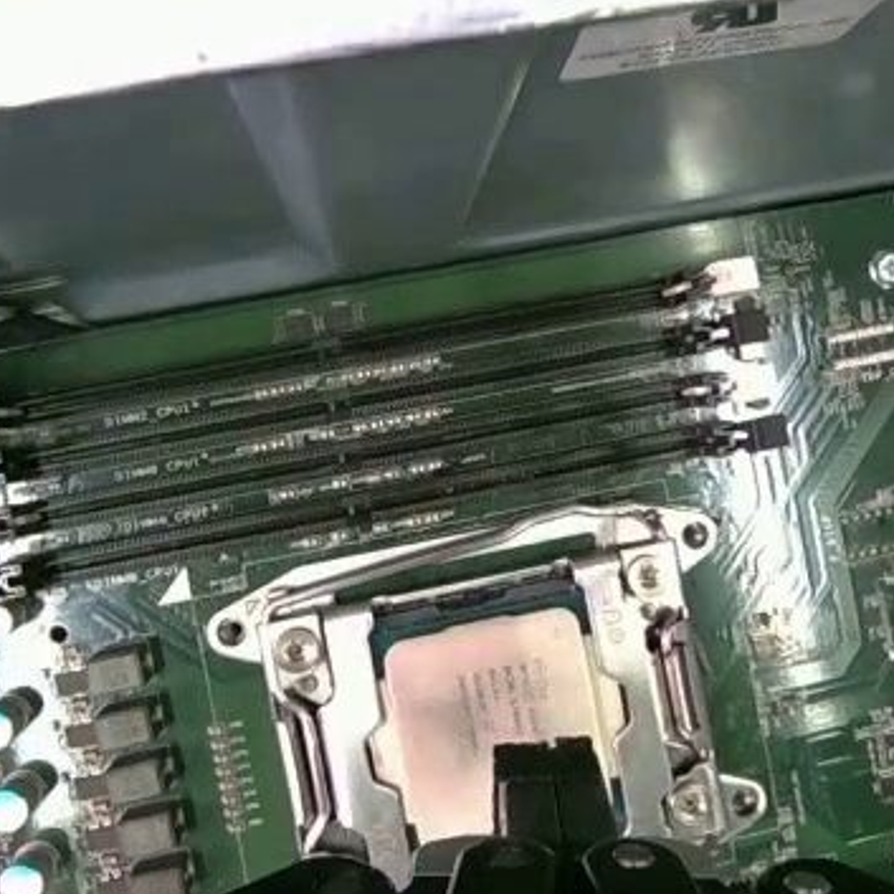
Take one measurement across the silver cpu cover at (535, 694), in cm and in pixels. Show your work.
Actual size: about 8.2 cm
Endpoints: (283, 740), (697, 665)
Size in the image = sqrt((697 - 283)^2 + (740 - 665)^2) = 421 px
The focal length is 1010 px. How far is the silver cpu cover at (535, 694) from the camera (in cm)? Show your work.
Depth = focal length * actual size / size in the image = 1010 * 8.2 / 421 = 19.7 cm
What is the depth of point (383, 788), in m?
0.191
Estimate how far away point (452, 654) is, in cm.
19.2
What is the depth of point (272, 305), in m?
0.197
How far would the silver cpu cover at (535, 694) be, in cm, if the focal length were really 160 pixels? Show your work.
Depth = focal length * actual size / size in the image = 160 * 8.2 / 421 = 3.1 cm
